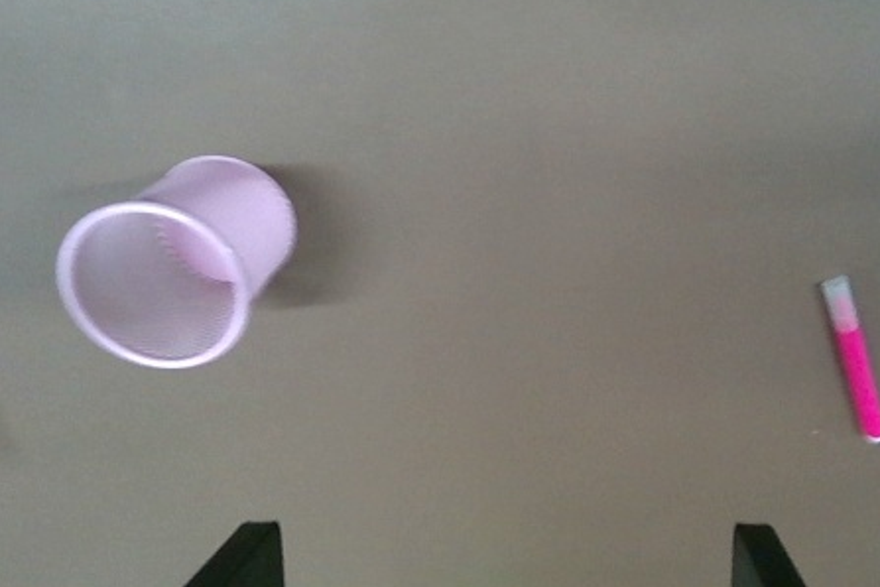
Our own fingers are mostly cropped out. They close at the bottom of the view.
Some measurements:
**Identify whether the pink marker is left or right of the gripper in the image.
(a) right
(b) left**
(a)

**Depth to the pink marker, please.
(a) 40.5 inches
(b) 19.8 inches**
(b)

